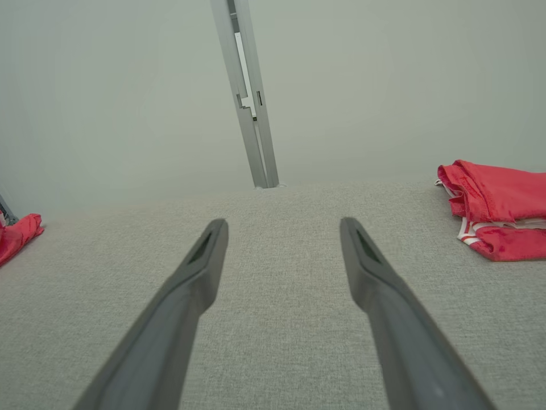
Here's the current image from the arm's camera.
Camera distance of the point at (252, 77)?
=> 69.8 cm
What's the depth to the point at (95, 271)?
=> 35.4 cm
camera to the point at (245, 282) distance pls
=> 28.9 cm
whats closer to the camera the point at (300, 360) or the point at (93, 340)
=> The point at (300, 360)
